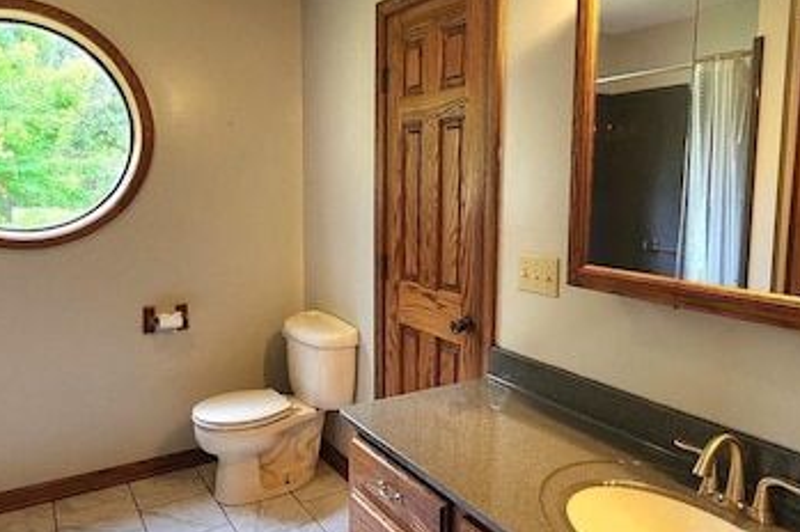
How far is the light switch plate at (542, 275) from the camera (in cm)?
171.1
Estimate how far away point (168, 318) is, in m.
2.734
